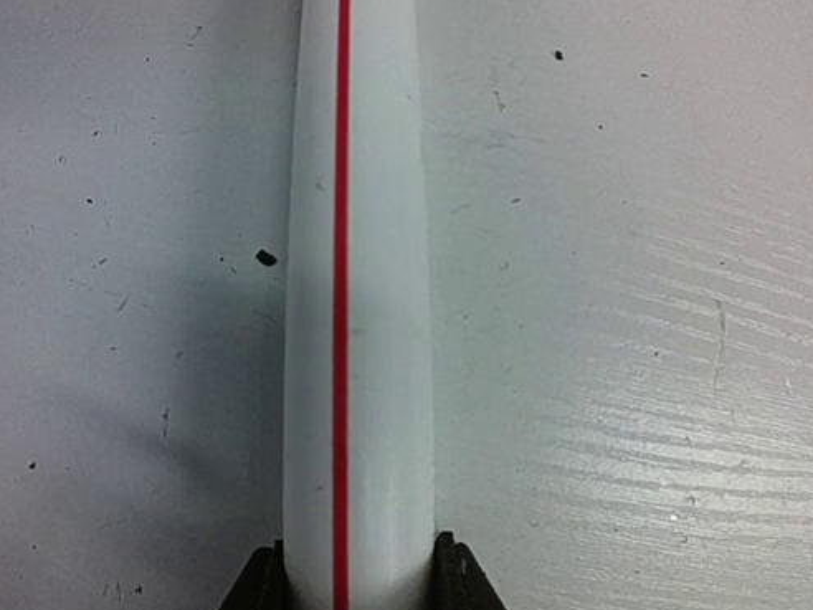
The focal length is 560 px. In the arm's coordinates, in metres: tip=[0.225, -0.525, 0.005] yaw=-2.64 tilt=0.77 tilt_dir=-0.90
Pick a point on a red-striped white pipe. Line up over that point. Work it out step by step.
Red-striped white pipe: pixel (357, 471)
Where the gripper would land: (369, 565)
Error right in the picture ≈ 0.000 m
Error up in the picture ≈ 0.018 m
Picture right, in the arm's axes = (cos(yaw), sin(yaw)) = (cos(-2.64), sin(-2.64)) = (-0.877, -0.481)
Picture up, in the arm's axes = (-sin(yaw), cos(yaw)) = (0.481, -0.877)
Move = error right * picture right + error up * picture up = 0.000 * (-0.877, -0.481) + 0.018 * (0.481, -0.877) = (0.009, -0.016) m
New position = tip + move = (0.225, -0.525) + (0.009, -0.016) = (0.234, -0.541) m
Distance to move = sqrt(0.009^2 + (-0.016)^2) = 0.018 m
Lined up to begin with (within 0.02 m)? 0.018 < 0.02, so yes
